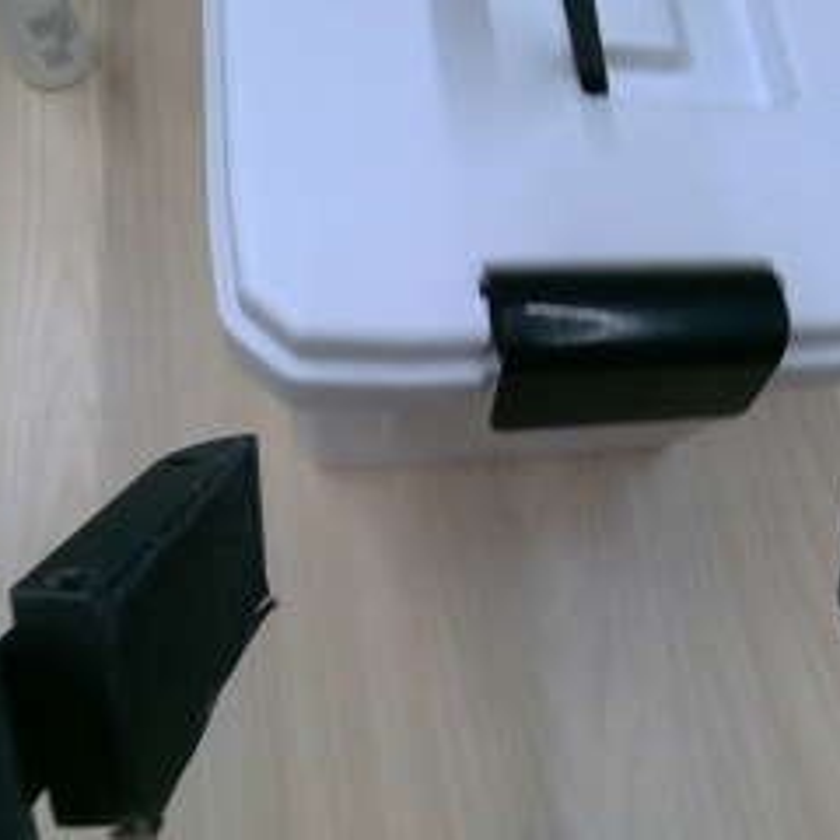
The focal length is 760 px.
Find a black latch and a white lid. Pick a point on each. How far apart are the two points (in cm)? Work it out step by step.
Black latch: pixel (635, 344), depth ≈ 16.5 cm
White lid: pixel (421, 159), depth ≈ 16.7 cm
Difference across the image ≈ 6.2 cm
Depth difference = 16.7 - 16.5 = 0.2 cm
Straight-line distance = √(difference across the image² + depth difference²) = √(6.2² + 0.2²) = 6.2 cm
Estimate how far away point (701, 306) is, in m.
0.167
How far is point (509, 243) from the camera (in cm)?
16.5
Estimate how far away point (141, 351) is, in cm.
28.9
